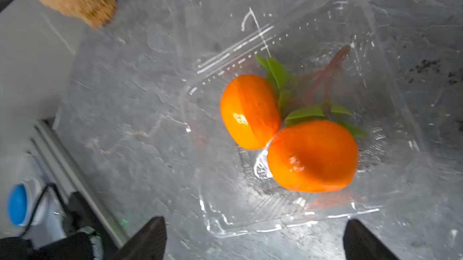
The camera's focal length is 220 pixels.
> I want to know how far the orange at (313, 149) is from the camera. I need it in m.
Close to 0.136 metres.
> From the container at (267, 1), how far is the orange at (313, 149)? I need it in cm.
Close to 15.9 centimetres.
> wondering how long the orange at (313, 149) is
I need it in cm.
Estimated 5.9 centimetres.
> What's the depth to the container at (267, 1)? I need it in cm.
Looks like 23.1 centimetres.
